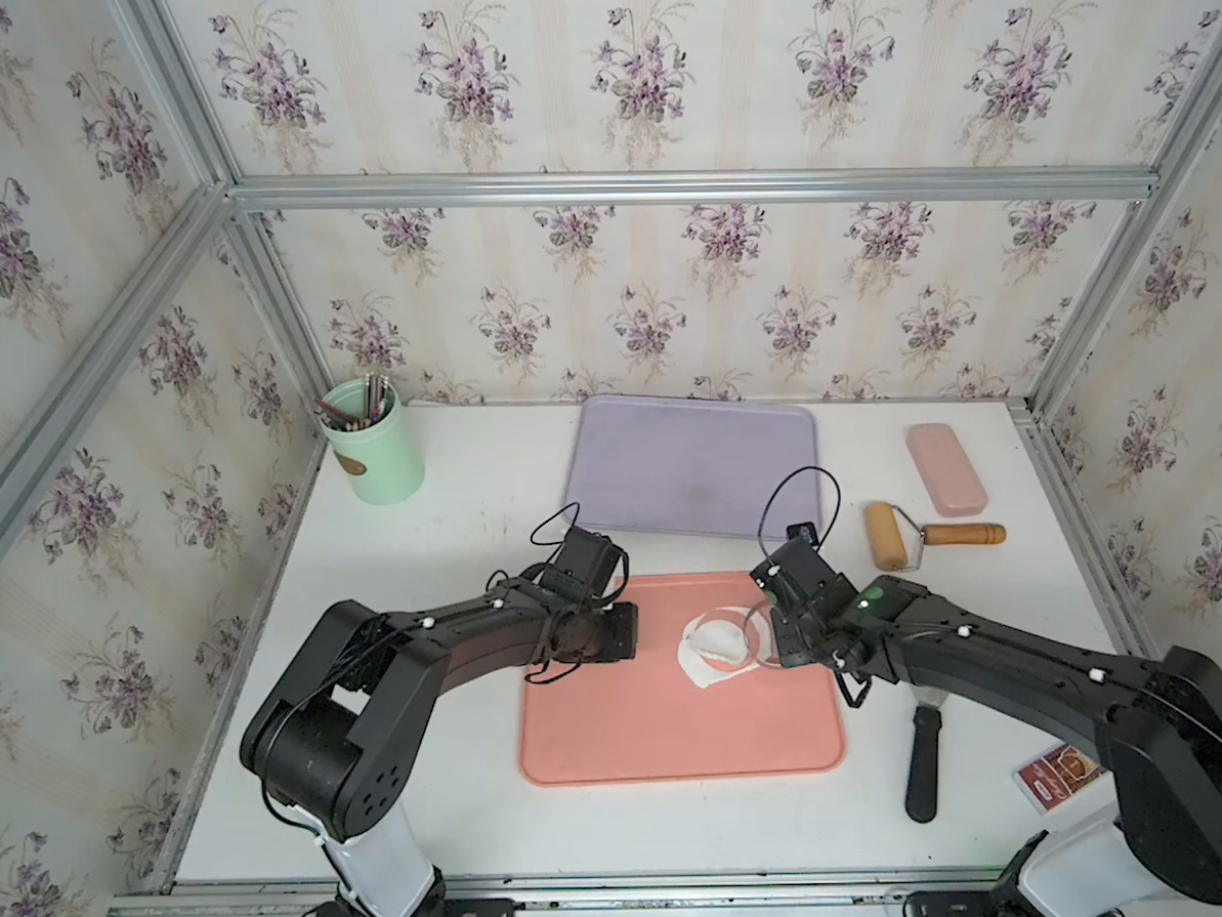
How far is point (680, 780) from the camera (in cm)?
84.5
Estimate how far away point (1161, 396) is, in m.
1.012
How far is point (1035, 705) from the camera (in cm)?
51.3
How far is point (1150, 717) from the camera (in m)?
0.446
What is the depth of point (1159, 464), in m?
1.018
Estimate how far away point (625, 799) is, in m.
0.839
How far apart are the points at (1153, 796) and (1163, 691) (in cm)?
7.2
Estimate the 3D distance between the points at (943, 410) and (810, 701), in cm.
59.5
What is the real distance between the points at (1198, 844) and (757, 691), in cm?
52.7
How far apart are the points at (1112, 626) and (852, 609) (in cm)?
57.8
